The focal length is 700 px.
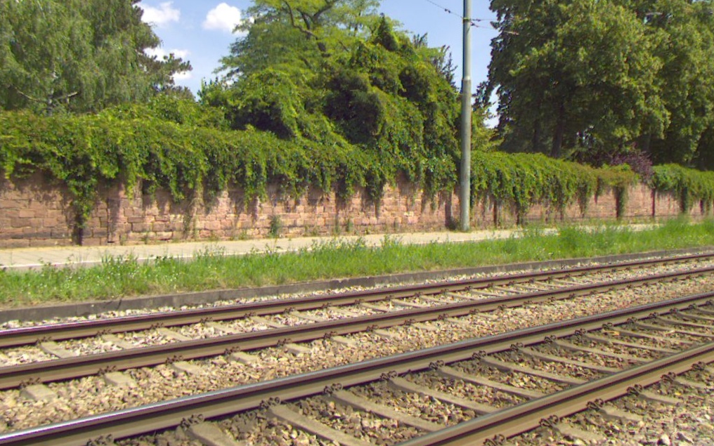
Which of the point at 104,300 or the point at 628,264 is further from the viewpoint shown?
the point at 628,264

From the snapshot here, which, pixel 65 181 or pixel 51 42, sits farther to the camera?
pixel 51 42

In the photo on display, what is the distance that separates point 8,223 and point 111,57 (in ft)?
53.9

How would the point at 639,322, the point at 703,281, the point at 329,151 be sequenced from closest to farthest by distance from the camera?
the point at 639,322 < the point at 703,281 < the point at 329,151

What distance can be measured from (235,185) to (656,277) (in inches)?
364

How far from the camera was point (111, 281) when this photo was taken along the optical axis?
351 inches

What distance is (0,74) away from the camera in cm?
2590

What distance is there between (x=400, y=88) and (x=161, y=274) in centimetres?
1394

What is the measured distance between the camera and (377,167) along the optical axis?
65.6ft

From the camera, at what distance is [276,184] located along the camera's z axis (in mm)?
17721

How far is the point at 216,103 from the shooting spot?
18.2 metres

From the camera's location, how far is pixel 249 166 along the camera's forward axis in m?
16.6

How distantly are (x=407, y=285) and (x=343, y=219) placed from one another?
29.4 ft

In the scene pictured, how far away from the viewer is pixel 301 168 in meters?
18.0

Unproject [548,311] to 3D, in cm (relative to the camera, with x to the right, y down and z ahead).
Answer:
(256, 114, 966)

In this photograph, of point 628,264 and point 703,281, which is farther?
point 628,264

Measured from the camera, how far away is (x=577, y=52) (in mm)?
37343

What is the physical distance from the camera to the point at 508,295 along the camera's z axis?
394 inches

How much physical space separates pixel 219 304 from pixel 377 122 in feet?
38.6

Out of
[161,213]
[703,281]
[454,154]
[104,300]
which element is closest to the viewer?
[104,300]

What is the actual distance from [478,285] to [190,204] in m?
7.13

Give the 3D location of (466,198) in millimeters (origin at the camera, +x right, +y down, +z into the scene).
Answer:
(3540, -769, 22962)

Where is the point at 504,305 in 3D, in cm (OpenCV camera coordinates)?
(202, 109, 986)
